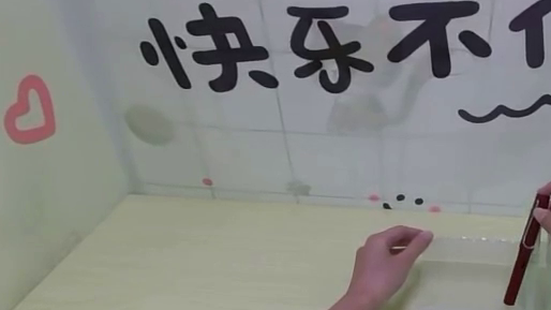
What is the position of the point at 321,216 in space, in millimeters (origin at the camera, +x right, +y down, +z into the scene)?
(61, 92, 708)

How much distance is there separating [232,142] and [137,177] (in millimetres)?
177

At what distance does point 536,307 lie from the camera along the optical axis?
19.38 inches

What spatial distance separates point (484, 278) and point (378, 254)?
0.145 meters

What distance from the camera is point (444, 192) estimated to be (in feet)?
2.196

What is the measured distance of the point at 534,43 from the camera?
491 millimetres

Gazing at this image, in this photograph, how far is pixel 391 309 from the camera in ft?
1.829

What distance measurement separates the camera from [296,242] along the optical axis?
26.07 inches

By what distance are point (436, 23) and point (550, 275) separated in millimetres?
321

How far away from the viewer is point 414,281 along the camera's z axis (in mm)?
586

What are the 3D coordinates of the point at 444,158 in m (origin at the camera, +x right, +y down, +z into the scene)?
(0.211, 0.007, 0.631)

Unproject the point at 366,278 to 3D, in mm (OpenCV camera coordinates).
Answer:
(84, 130, 492)

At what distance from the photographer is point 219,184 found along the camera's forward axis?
0.767 meters

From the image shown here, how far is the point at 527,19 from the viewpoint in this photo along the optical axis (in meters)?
0.478

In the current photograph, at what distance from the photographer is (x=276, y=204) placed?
75.8 cm
